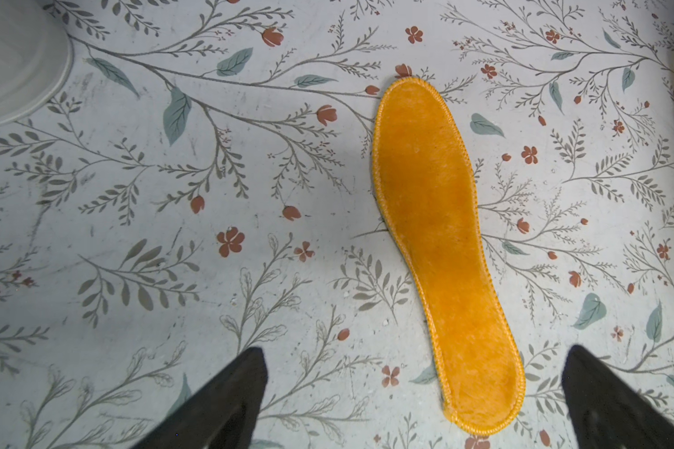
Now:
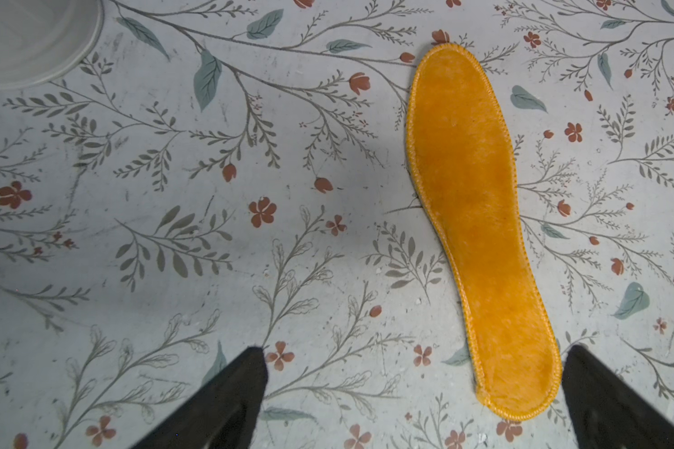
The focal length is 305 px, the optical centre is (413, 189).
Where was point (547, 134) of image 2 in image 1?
[505, 157]
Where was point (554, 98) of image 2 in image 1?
[511, 124]
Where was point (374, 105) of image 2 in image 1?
[341, 135]
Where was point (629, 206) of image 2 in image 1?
[583, 221]
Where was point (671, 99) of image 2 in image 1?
[617, 122]
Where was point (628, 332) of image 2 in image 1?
[587, 342]
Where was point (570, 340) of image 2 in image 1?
[533, 352]
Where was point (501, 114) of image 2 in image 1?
[462, 140]
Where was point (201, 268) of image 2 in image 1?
[167, 300]
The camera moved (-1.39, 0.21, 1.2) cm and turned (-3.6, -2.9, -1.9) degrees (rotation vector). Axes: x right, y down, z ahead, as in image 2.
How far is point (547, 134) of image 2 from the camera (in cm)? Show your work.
In image 1: (505, 157)
Lens distortion: small
Corrected for the turn = (505, 157) rotated by (3.6, 2.9, 1.9) degrees = (524, 140)
Shift in x = 524 − 547 = -23 px
Pixels from centre = 524 − 413 = 111 px
Depth = (focal length × move right − pixels from centre × move ahead) ÷ shift = (305 × (-1.39) − 111 × 1.2) ÷ (-23) = (-423.95 − 133.2) ÷ (-23) = -557.15 ÷ (-23) = 24.2 cm
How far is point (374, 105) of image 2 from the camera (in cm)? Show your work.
In image 1: (341, 135)
Lens distortion: small
Corrected for the turn = (341, 135) rotated by (3.6, 2.9, 1.9) degrees = (358, 114)
Shift in x = 358 − 374 = -16 px
Pixels from centre = 358 − 413 = -55 px
Depth = (focal length × move right − pixels from centre × move ahead) ÷ shift = (305 × (-1.39) − (-55) × 1.2) ÷ (-16) = (-423.95 − (-66)) ÷ (-16) = -357.95 ÷ (-16) = 22.4 cm
